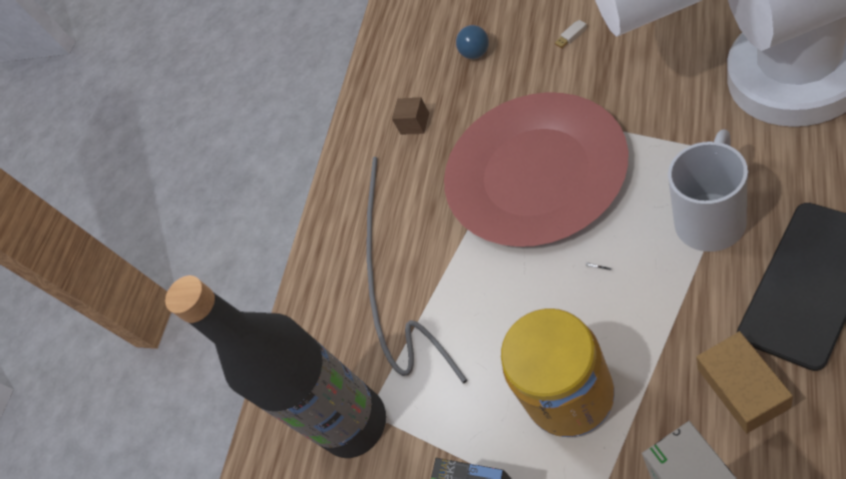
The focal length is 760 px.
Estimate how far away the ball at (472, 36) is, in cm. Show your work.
Real size: about 4.1 cm
Edge pixels: (472, 25), (472, 58)
Size in pixels = 58 - 25 = 33 px
Distance = focal length * real size / size in pixels = 760 * 4.1 / 33 = 94.4 cm
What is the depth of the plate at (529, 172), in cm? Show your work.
Real size: about 20.8 cm
Edge pixels: (452, 211), (619, 127)
Size in pixels = sqrt((619 - 452)^2 + (211 - 127)^2) = 187 px
Distance = focal length * real size / size in pixels = 760 * 20.8 / 187 = 84.5 cm
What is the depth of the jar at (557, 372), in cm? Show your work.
Real size: about 8.1 cm
Edge pixels: (514, 394), (601, 351)
Size in pixels = sqrt((601 - 514)^2 + (394 - 351)^2) = 97 px
Distance = focal length * real size / size in pixels = 760 * 8.1 / 97 = 63.5 cm
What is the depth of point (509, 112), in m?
0.92
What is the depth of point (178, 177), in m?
2.43
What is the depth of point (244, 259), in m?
2.16
